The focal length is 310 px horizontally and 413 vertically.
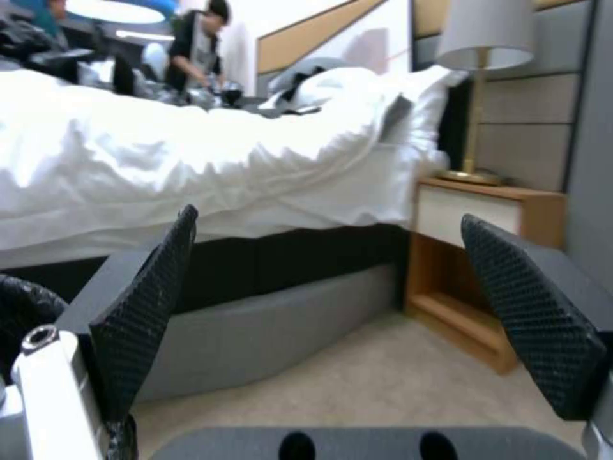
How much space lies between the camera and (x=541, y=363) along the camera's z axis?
0.08m

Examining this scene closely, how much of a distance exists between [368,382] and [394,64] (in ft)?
3.71

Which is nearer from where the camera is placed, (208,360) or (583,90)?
(208,360)

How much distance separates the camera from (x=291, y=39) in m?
2.14

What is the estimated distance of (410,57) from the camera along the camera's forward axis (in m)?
1.41

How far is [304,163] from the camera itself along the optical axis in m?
0.79

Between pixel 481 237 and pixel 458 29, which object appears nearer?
pixel 481 237

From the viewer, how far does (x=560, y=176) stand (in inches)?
42.08

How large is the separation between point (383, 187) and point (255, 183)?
504 millimetres

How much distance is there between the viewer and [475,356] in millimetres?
1018

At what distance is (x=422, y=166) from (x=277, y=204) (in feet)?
2.08

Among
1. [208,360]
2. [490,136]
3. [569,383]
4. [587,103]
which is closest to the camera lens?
[569,383]

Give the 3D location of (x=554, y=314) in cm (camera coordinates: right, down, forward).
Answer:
(6.2, 1.6, 7.7)

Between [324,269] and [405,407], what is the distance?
36.7 centimetres

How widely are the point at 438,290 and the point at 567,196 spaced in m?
0.52

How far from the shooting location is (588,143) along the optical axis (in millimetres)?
1013

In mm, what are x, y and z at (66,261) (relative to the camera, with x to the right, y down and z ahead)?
(-443, 43, 570)

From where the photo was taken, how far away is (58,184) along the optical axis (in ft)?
1.69

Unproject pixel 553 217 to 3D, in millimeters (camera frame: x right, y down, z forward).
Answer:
(815, -32, 1018)

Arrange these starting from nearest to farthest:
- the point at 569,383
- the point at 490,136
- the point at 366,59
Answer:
1. the point at 569,383
2. the point at 490,136
3. the point at 366,59

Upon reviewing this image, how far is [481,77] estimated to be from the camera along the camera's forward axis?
43.38 inches

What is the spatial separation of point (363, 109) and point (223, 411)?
745 mm

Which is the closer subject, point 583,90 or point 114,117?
point 114,117
